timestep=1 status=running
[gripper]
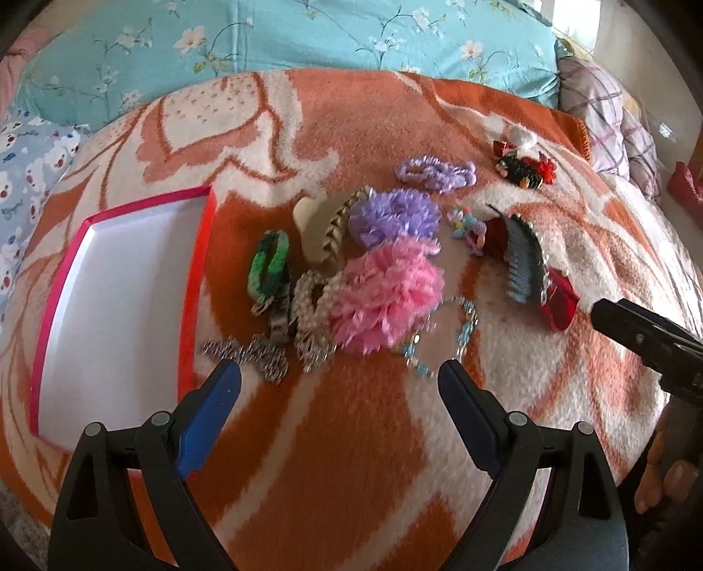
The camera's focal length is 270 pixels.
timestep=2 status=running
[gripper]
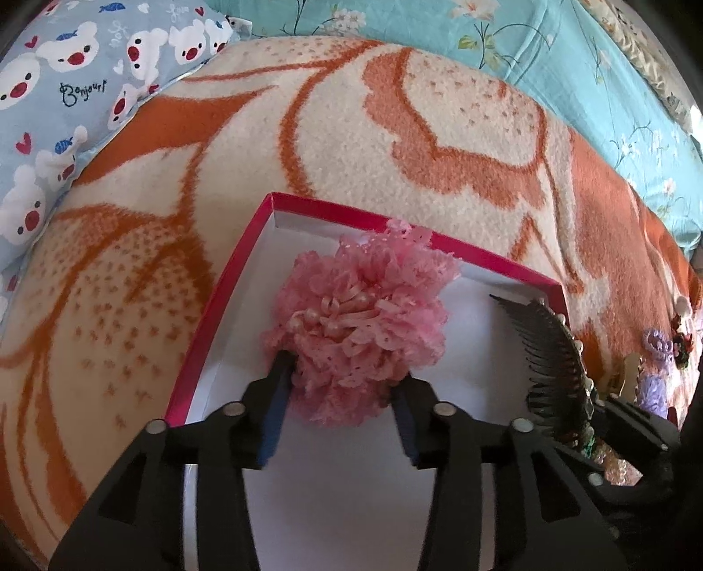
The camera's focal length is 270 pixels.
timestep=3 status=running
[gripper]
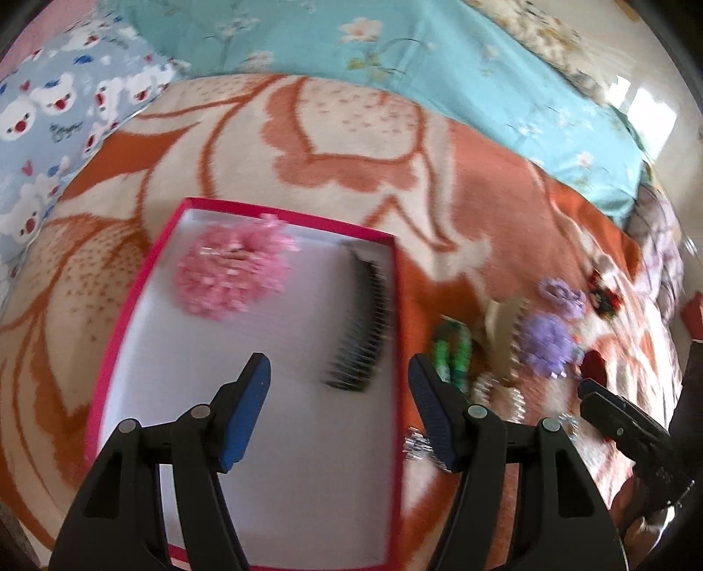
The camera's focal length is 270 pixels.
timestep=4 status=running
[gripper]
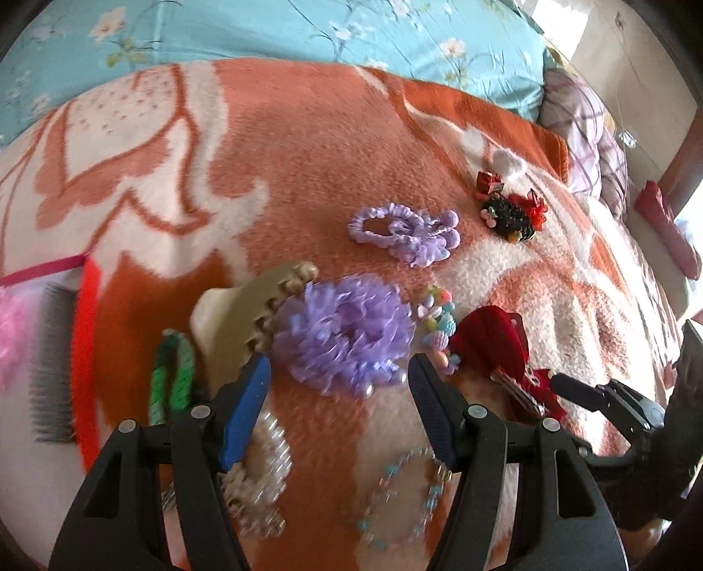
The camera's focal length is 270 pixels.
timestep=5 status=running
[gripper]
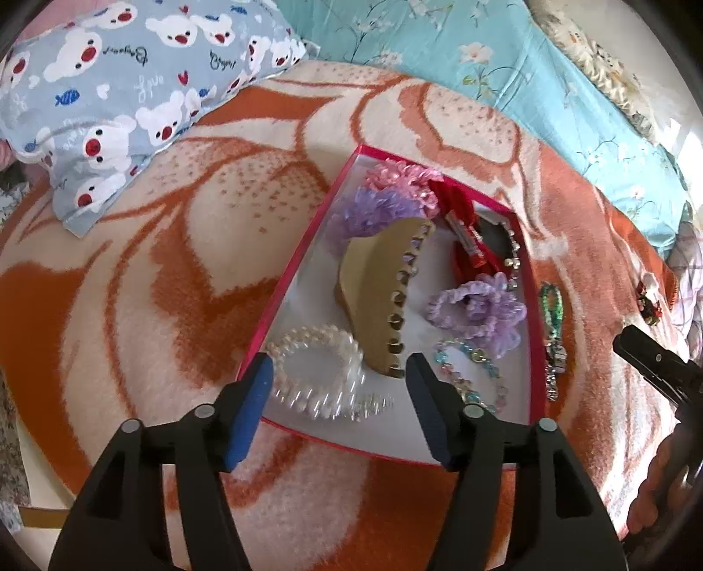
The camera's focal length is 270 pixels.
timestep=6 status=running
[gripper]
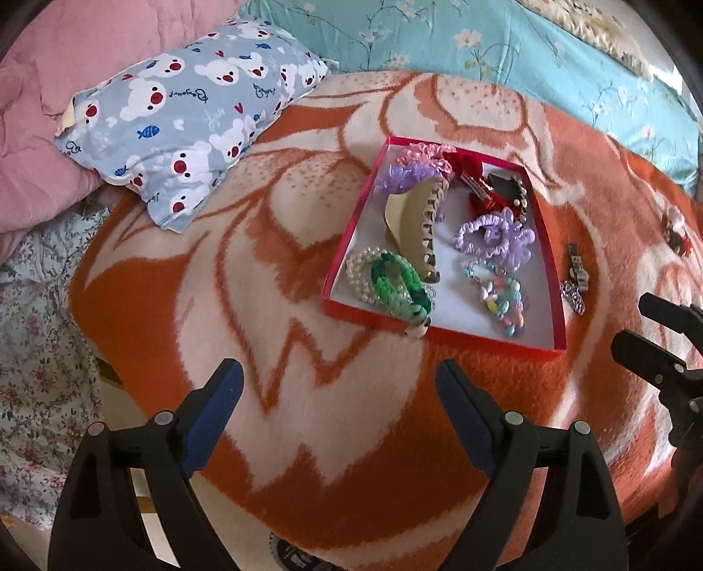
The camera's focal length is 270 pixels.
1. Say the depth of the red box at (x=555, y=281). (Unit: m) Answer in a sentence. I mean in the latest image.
The red box at (x=555, y=281) lies at roughly 0.199 m from the camera.
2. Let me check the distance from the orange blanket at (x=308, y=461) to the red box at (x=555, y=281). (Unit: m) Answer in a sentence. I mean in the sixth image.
Between the orange blanket at (x=308, y=461) and the red box at (x=555, y=281), the distance is 0.274 m.
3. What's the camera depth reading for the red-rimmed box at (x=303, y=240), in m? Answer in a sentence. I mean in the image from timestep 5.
The camera depth at the red-rimmed box at (x=303, y=240) is 0.186 m.
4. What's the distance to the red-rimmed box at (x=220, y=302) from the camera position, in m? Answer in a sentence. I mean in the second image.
The camera depth at the red-rimmed box at (x=220, y=302) is 0.117 m.
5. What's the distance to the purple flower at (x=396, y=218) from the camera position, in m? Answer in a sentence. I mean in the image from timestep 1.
The z-distance from the camera to the purple flower at (x=396, y=218) is 0.216 m.
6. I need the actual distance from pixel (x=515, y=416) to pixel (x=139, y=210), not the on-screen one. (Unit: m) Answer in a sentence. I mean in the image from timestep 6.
The estimated distance from pixel (x=139, y=210) to pixel (x=515, y=416) is 0.522 m.
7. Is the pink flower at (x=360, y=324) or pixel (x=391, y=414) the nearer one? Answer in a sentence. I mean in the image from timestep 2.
Between the pink flower at (x=360, y=324) and pixel (x=391, y=414), the one more in the foreground is the pink flower at (x=360, y=324).
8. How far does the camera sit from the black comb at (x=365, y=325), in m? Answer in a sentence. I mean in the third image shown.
The camera depth at the black comb at (x=365, y=325) is 0.209 m.
